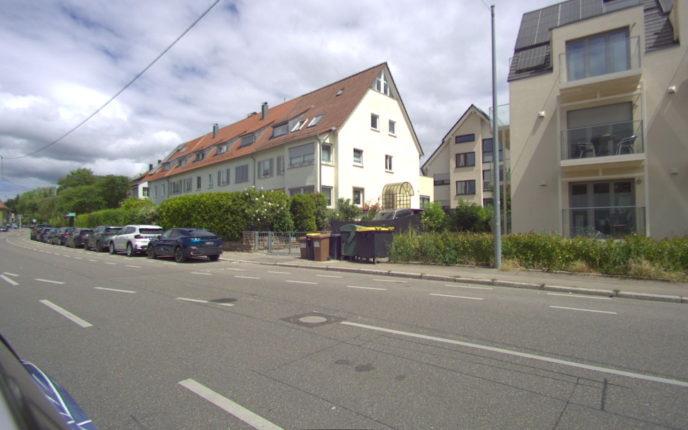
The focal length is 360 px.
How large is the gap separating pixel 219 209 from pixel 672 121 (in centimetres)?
2012

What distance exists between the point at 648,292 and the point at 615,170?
7.12 meters

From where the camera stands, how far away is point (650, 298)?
742 cm

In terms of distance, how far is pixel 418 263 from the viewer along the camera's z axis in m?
12.8

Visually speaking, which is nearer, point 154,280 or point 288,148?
point 154,280

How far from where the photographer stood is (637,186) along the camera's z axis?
1281cm

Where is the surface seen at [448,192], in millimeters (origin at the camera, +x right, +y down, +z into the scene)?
(11385, -2141, 37173)

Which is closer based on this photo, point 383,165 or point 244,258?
point 244,258

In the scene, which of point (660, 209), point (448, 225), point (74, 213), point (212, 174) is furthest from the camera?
point (74, 213)

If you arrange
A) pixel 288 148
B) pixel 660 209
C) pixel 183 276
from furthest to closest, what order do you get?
pixel 288 148, pixel 660 209, pixel 183 276

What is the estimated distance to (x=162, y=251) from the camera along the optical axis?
53.4ft

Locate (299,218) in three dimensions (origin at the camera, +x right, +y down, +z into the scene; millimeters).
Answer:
(-2330, 279, 21427)

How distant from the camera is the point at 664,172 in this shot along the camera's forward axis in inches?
486

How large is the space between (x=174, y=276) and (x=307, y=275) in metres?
4.25

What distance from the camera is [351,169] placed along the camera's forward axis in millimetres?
25601

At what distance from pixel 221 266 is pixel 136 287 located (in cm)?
543

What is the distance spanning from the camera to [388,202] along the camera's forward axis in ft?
95.9

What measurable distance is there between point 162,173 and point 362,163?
34.0 metres

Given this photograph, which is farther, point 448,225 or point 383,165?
point 383,165

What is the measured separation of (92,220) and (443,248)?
38.6 meters

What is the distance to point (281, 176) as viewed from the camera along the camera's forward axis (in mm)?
29094

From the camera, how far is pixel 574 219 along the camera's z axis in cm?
1400

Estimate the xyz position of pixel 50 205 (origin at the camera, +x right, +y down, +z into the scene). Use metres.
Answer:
(-41.18, -1.17, 51.12)
